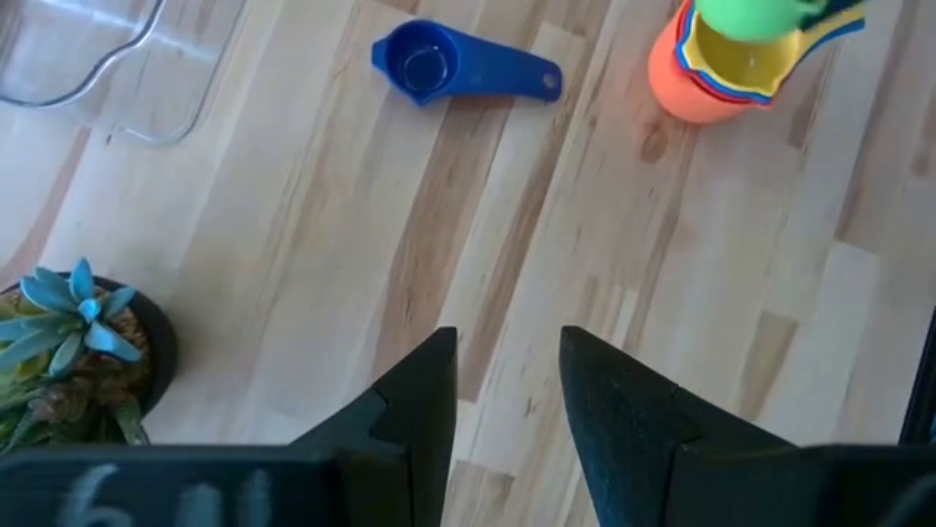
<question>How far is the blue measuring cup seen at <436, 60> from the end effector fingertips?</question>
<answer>Close to 28.2 cm.</answer>
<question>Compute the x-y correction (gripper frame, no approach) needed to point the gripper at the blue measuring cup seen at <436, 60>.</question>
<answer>The sideways and vertical offset from the gripper's axis to the blue measuring cup seen at <436, 60> is 3.6 cm to the left and 7.9 cm up.</answer>
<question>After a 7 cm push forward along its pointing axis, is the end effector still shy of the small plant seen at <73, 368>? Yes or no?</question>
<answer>Yes.</answer>
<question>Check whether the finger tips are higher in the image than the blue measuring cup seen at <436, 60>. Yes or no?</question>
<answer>No.</answer>
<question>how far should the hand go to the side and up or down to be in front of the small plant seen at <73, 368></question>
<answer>Move 20.2 cm to the left and 6.7 cm down to align with the small plant seen at <73, 368>.</answer>
